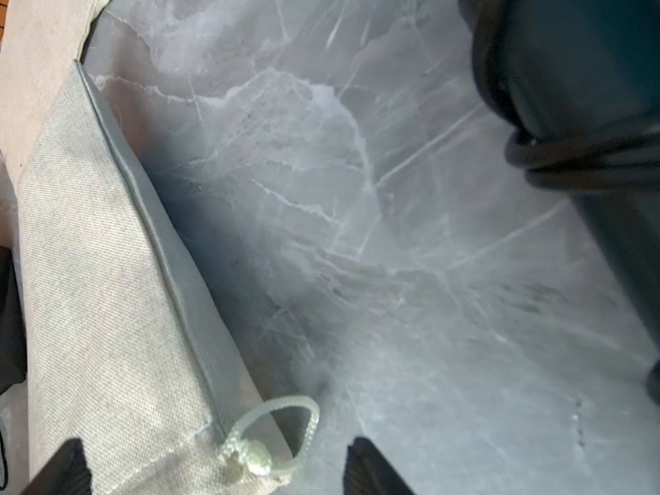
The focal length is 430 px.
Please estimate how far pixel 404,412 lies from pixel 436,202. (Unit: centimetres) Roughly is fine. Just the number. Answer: 7
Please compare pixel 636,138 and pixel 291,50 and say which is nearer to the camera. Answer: pixel 636,138
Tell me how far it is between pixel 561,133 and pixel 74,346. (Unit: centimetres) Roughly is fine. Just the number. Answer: 20
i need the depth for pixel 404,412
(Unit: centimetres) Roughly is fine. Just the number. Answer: 18
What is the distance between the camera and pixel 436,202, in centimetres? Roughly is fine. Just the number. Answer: 17
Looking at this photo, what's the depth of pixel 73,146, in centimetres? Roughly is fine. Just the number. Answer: 22
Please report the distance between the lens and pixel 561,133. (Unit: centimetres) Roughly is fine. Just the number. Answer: 11
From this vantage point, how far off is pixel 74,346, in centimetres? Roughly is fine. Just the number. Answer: 19
